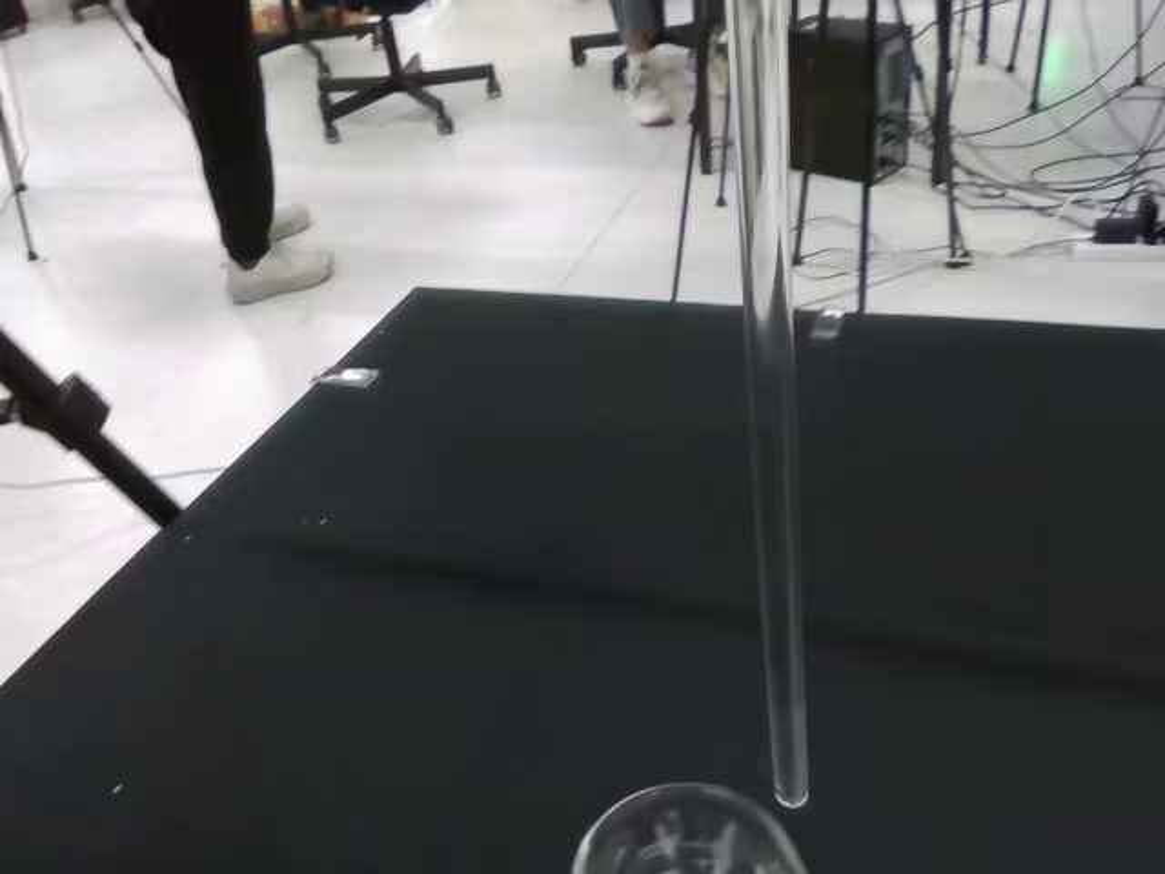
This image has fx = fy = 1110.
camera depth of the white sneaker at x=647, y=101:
348.6 centimeters
